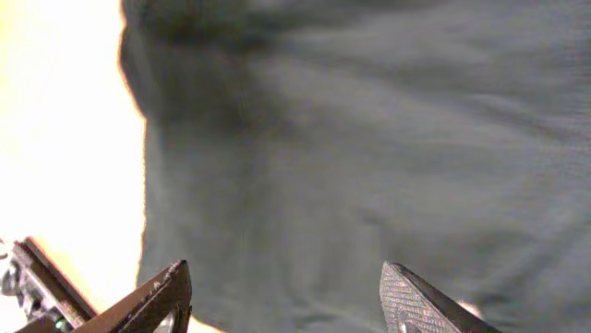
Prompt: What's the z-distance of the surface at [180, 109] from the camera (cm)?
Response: 27.5 cm.

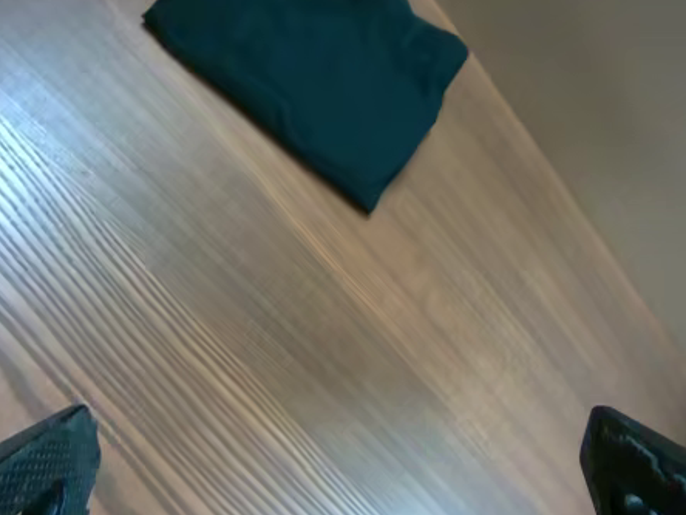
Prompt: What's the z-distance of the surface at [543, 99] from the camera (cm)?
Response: 64.0 cm.

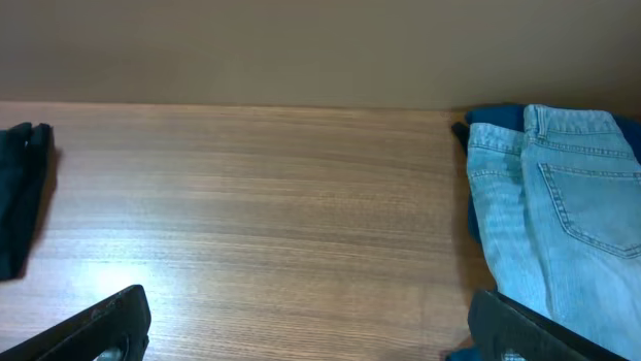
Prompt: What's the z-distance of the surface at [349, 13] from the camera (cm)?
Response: 39.7 cm.

